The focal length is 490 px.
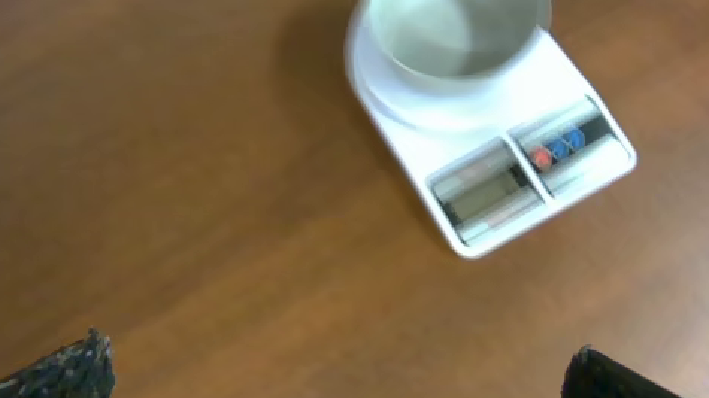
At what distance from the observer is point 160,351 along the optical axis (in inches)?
14.14

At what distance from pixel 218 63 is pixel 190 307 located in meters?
0.213

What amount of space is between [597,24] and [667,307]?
0.234m

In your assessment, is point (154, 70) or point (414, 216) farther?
point (154, 70)

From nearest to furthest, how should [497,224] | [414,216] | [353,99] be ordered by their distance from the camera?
[497,224] < [414,216] < [353,99]

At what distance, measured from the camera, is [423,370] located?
0.342 meters

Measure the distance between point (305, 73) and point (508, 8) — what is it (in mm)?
170

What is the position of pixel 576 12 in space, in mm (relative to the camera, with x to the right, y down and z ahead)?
(189, -159, 414)

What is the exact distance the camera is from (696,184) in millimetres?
365

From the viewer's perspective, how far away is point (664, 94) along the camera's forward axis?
38.7 cm

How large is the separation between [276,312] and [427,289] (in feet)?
0.371

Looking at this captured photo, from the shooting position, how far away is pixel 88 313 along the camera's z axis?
1.220 feet

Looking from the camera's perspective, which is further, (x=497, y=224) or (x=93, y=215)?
(x=93, y=215)

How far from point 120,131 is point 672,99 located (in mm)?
457

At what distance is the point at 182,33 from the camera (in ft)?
1.449

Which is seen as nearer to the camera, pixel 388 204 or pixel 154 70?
pixel 388 204

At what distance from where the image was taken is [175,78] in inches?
16.86

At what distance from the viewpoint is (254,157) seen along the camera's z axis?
0.400 meters

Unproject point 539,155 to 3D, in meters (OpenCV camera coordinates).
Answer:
(0.136, -0.032, 0.360)

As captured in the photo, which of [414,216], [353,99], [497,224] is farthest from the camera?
[353,99]

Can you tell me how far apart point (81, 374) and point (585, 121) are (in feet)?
1.207

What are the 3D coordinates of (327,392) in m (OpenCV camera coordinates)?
(-0.019, 0.138, 0.342)

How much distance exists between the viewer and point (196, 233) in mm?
384
